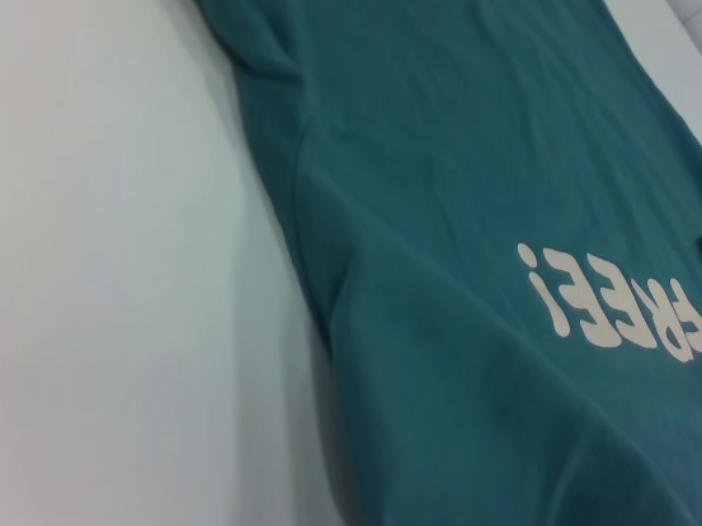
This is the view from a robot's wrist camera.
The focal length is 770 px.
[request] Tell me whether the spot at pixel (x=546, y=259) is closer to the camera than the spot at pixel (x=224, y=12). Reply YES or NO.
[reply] NO
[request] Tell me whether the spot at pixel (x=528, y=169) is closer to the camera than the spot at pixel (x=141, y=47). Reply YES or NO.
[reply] NO
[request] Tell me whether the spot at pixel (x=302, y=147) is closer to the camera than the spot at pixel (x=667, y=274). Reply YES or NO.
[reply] YES
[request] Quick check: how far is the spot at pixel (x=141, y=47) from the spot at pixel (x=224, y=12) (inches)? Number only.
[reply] 1.8
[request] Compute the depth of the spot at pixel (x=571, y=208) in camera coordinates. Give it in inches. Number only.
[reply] 16.7
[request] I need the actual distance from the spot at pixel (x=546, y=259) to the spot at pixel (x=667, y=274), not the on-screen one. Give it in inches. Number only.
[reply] 5.1
